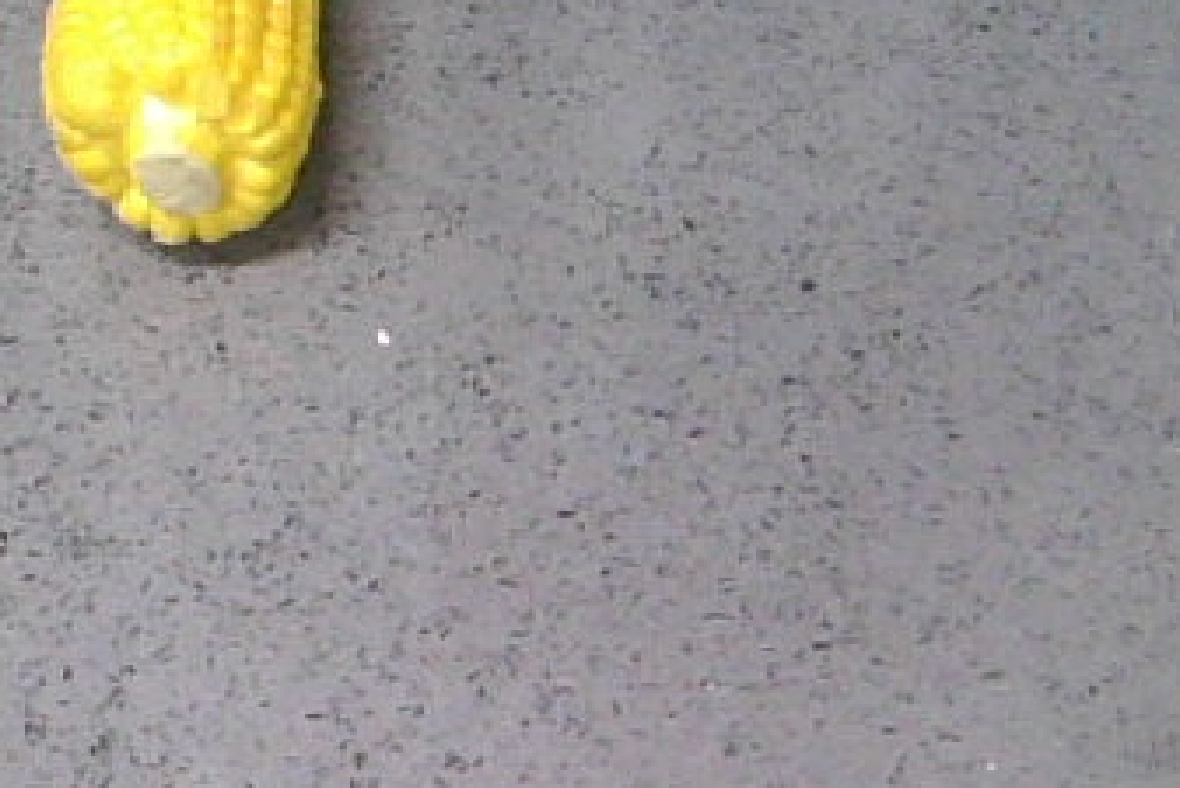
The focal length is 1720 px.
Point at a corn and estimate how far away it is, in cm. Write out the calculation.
Position in the image: (183, 19)
Endpoints: (47, 31), (316, 31)
Size in pixels = 316 - 47 = 269 px
True size ≈ 5.0 cm
Depth = focal length · true size / size in pixels = 1720 · 5.0 / 269 = 32.0 cm
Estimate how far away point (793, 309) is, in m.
0.332
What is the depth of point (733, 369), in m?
0.323
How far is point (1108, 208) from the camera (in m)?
0.347
